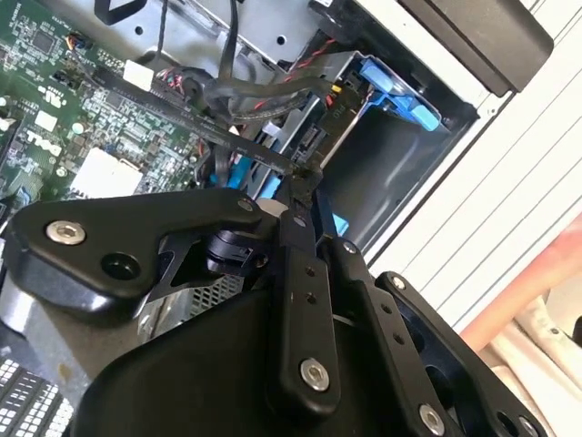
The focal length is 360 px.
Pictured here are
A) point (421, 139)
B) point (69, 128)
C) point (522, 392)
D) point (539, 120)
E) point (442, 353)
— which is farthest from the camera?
point (522, 392)

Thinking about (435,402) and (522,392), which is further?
(522,392)

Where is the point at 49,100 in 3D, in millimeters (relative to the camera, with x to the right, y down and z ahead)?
(-188, -91, 277)

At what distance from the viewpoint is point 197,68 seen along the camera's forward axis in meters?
0.280

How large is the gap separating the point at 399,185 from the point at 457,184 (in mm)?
202

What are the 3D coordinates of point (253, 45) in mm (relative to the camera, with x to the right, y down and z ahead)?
(-22, -102, 211)

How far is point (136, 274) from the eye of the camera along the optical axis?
0.228 feet

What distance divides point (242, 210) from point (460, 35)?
0.421 ft

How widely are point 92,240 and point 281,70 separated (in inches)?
7.43

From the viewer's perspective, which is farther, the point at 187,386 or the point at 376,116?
the point at 376,116

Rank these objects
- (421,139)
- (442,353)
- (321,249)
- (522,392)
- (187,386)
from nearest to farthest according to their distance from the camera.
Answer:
1. (187,386)
2. (442,353)
3. (321,249)
4. (421,139)
5. (522,392)

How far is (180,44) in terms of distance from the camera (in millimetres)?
285

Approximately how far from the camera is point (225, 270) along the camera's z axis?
107 millimetres

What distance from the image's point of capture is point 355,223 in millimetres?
229

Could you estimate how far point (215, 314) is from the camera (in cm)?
7.7

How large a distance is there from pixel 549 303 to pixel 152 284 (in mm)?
942

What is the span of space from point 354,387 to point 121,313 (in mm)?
48

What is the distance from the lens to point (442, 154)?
0.188m

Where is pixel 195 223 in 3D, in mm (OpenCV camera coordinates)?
(-24, 1, 91)

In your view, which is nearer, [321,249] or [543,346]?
[321,249]

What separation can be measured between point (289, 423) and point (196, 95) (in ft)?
0.916

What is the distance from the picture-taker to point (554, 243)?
1.809ft

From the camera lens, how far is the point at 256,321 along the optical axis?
80mm
